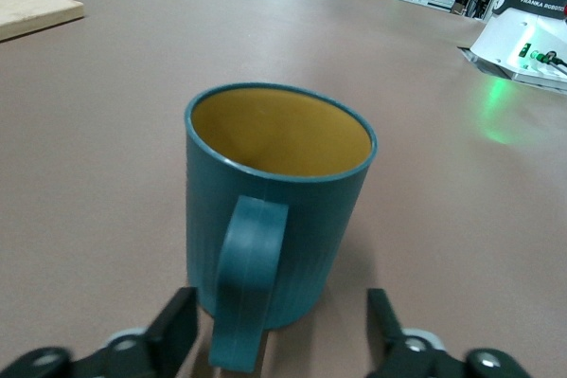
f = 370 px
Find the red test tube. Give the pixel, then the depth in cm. I can't see the red test tube here.
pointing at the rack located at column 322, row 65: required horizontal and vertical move I don't see the rack anywhere in the frame.
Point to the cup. column 284, row 205
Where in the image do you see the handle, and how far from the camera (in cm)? column 246, row 281, 11.1 centimetres
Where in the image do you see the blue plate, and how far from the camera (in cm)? I can't spot any blue plate.
